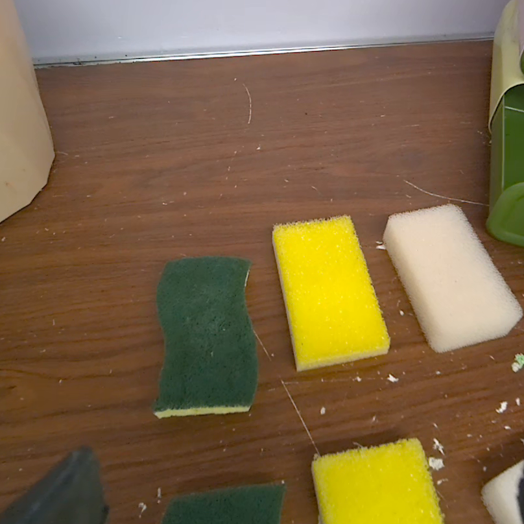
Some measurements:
<question>Suppose the yellow sponge located at (335, 320) was accidentally set down in the pale sponge located at (465, 303)'s spot. To return it, should it go right or left in this view?</question>
<answer>Left.</answer>
<question>If you edit the photo so the yellow sponge located at (335, 320) and the pale sponge located at (465, 303) trade places, would the yellow sponge located at (335, 320) then be on the right or left of the pale sponge located at (465, 303)?</question>
<answer>Right.</answer>
